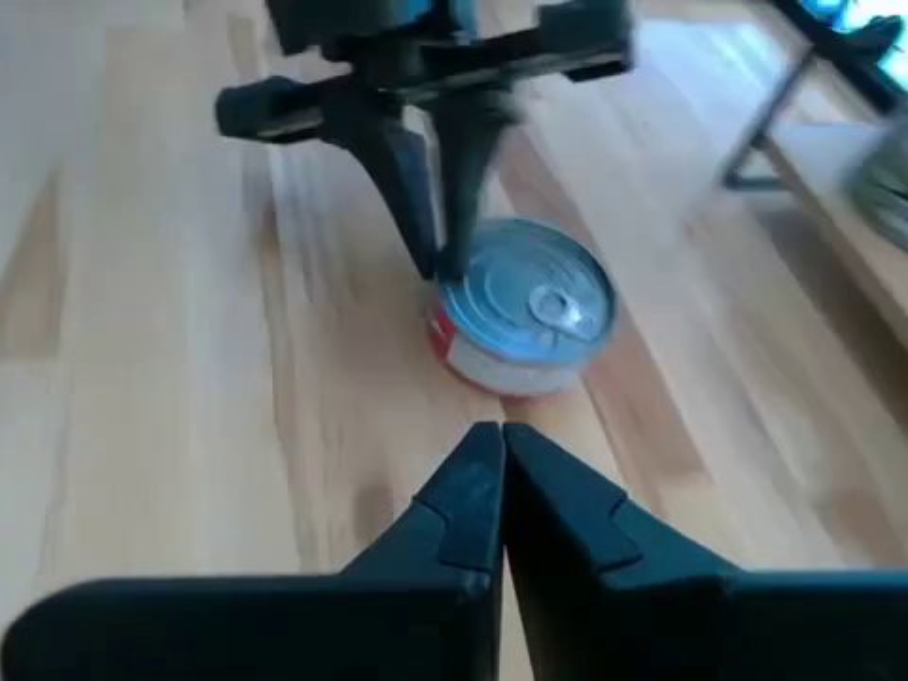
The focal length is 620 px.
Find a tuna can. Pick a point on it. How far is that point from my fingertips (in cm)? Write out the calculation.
Where the fingertips would meet: pixel (511, 446), depth ~ 10.9 cm
Tuna can: pixel (521, 320), depth ~ 27.0 cm
Forward = object depth - fingertip depth = 27.0 - 10.9 = 16.1 cm
Right of the fingertips ~ 2.0 cm
Down from the fingertips ~ -2.8 cm
Straight-line distance = sqrt(forward**2 + right**2 + down**2) = sqrt(16.1**2 + 2.0**2 + (-2.8)**2) = 16.5 cm
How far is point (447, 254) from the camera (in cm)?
27.5
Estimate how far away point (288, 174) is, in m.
0.337
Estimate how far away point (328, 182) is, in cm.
33.9
